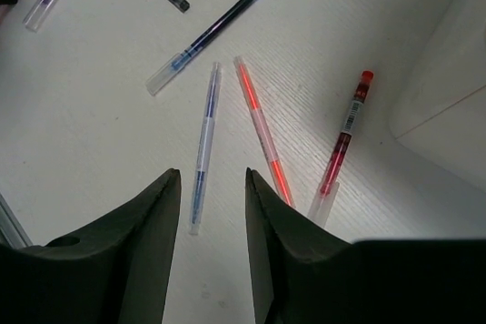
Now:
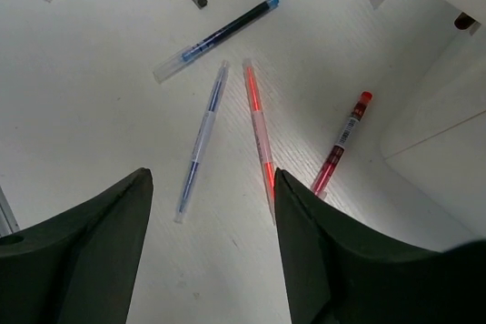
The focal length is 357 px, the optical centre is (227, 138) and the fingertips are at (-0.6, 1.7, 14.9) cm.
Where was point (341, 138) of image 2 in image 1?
[346, 124]
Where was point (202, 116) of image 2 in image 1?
[201, 124]
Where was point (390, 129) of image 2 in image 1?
[397, 107]
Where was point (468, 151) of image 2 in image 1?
[479, 125]
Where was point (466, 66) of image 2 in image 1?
[462, 36]
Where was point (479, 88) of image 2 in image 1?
[476, 61]
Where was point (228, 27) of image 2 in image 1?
[214, 27]
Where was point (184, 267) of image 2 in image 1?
[205, 277]
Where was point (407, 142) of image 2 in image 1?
[416, 119]
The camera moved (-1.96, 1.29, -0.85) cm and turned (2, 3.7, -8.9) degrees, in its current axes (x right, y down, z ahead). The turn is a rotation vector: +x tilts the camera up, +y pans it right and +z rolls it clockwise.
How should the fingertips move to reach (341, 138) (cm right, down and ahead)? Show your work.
Match in image 1: (346, 124)
Lens distortion: small
Corrected for the turn = (346, 124) rotated by (-2, -3.7, 8.9) degrees = (321, 153)
Disparity in x = 321 − 341 = -20 px
Pixels from centre = 321 − 227 = 94 px
Depth = (focal length × move right − pixels from centre × move ahead) ÷ disparity = (357 × (-1.96) − 94 × (-0.85)) ÷ (-20) = (-699.72 − (-79.9)) ÷ (-20) = -619.82 ÷ (-20) = 31.0 cm
Right of the camera = (x − centre x) × depth ÷ focal length = (341 − 227) × 31.0 ÷ 357 = 9.9 cm
Down from the camera = (y − centre y) × depth ÷ focal length = (138 − 138) × 31.0 ÷ 357 = 0.0 cm
Offset = (right, down, depth) − fingertips = (9.9, 0.0, 31.0) − (-0.6, 1.7, 14.9) = (10.5, -1.7, 16.1) cm
If I closed now, would that point be between the fingertips? no
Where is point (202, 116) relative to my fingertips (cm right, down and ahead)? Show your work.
Match in image 1: (201, 124)
Lens distortion: small
Corrected for the turn = (201, 124) rotated by (-2, -3.7, 8.9) degrees = (179, 131)
Disparity in x = 179 − 202 = -23 px
Pixels from centre = 179 − 227 = -48 px
Depth = (focal length × move right − pixels from centre × move ahead) ÷ disparity = (357 × (-1.96) − (-48) × (-0.85)) ÷ (-23) = (-699.72 − 40.8) ÷ (-23) = -740.52 ÷ (-23) = 32.2 cm
Right of the camera = (x − centre x) × depth ÷ focal length = (202 − 227) × 32.2 ÷ 357 = -2.3 cm
Down from the camera = (y − centre y) × depth ÷ focal length = (116 − 138) × 32.2 ÷ 357 = -2.0 cm
Offset = (right, down, depth) − fingertips = (-2.3, -2.0, 32.2) − (-0.6, 1.7, 14.9) = (-1.7, -3.7, 17.3) cm
If I closed now, would that point be between the fingertips? no
